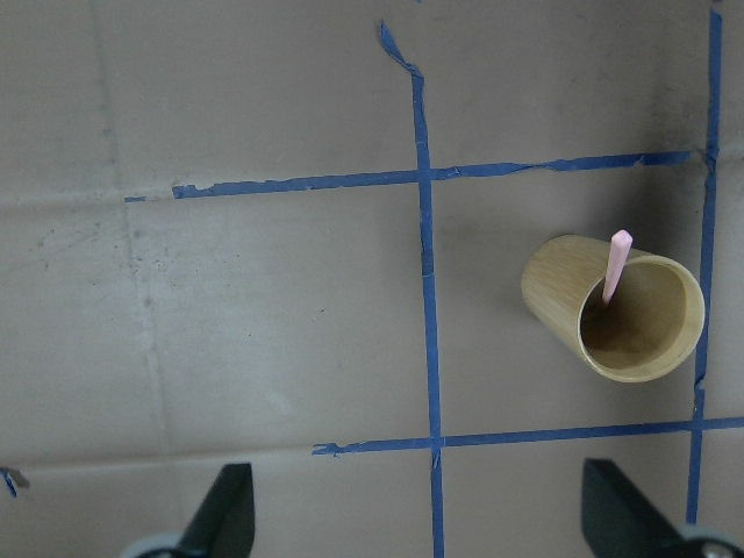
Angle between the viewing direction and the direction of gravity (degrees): 12°
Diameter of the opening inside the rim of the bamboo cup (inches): 2.9 inches
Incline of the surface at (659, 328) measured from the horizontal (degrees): 88°
